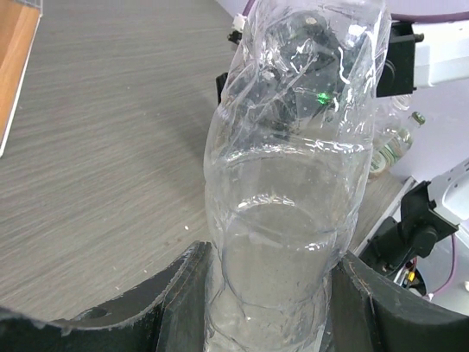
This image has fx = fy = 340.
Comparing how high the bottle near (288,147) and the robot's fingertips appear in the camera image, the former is higher.
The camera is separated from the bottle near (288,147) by 11 cm.
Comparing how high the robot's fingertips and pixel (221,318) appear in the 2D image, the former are higher.
